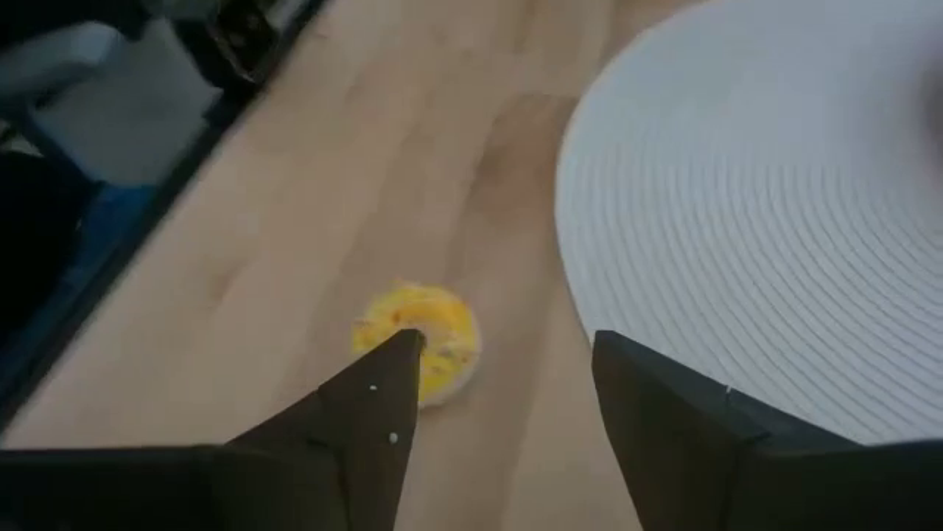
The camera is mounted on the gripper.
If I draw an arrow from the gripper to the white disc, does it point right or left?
right
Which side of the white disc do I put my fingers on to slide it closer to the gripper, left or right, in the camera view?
right
